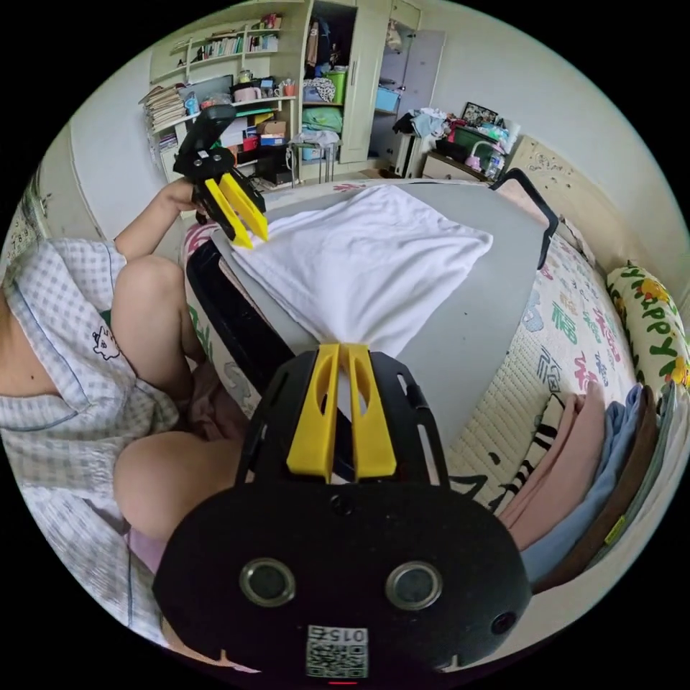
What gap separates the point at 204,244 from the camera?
0.943 ft

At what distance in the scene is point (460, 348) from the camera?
231 mm

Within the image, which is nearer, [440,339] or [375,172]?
[440,339]

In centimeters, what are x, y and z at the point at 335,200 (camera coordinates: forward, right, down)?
(37.7, -2.0, -33.0)

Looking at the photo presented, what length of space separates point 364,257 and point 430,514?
0.944 ft

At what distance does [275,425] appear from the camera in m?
0.072

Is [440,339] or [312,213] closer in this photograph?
[440,339]

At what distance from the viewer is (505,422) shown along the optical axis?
0.661ft

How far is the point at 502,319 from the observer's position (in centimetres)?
27.1

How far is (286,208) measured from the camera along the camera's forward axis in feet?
1.134

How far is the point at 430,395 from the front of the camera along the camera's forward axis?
0.200 metres

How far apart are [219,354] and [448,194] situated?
0.859 meters

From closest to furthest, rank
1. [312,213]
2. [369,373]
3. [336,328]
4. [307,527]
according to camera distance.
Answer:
[307,527] → [369,373] → [336,328] → [312,213]

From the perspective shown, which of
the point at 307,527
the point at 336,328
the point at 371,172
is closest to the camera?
the point at 307,527

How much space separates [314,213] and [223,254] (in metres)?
0.178

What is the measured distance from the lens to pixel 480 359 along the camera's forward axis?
22.9 centimetres

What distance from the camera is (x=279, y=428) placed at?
7.1cm

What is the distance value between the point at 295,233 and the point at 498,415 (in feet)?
1.252

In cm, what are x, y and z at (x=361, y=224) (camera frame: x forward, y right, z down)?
(31.0, 3.0, -21.6)

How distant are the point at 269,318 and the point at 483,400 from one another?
10.82 inches

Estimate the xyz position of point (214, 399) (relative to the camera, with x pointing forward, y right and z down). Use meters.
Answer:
(0.509, -0.379, 0.145)

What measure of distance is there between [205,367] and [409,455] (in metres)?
0.671

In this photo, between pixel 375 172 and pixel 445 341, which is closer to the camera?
pixel 445 341
